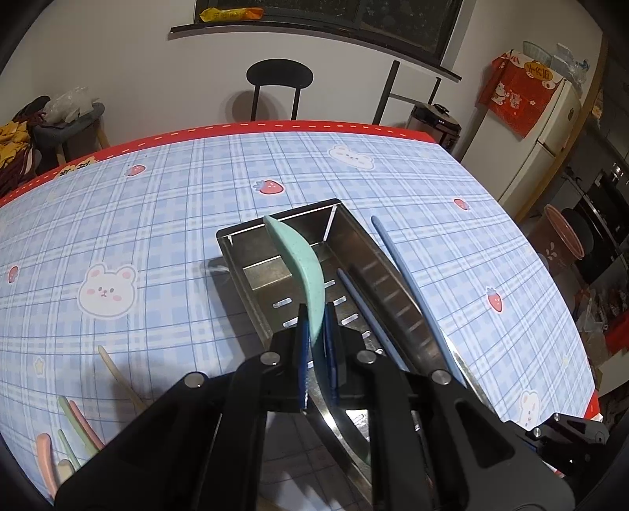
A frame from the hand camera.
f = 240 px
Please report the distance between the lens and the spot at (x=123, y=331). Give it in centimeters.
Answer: 12.6 cm
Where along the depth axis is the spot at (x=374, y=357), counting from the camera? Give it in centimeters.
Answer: 7.7 cm
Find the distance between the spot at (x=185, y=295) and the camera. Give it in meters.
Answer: 0.156 m
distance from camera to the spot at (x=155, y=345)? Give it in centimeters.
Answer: 12.9 cm
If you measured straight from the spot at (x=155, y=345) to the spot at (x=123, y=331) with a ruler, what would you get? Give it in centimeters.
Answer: 3.1 cm
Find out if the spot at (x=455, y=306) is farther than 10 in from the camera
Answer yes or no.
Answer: no
